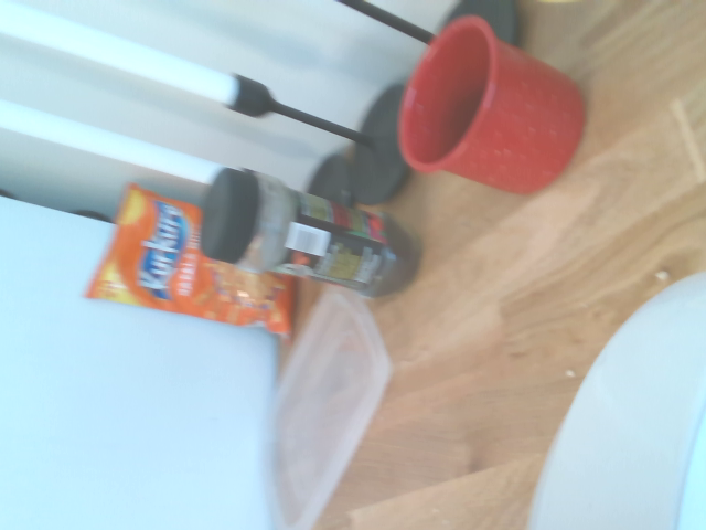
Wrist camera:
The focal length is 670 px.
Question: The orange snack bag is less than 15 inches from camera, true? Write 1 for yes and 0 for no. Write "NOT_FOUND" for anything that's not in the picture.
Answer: 0

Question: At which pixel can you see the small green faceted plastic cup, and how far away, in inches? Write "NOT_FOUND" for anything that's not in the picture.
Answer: NOT_FOUND

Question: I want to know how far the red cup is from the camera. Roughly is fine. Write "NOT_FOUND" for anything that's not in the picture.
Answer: 14 inches

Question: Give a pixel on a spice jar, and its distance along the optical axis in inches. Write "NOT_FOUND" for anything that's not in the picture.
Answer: x=303, y=234, 18 inches

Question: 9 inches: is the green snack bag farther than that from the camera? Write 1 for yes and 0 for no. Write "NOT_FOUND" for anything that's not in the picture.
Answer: NOT_FOUND

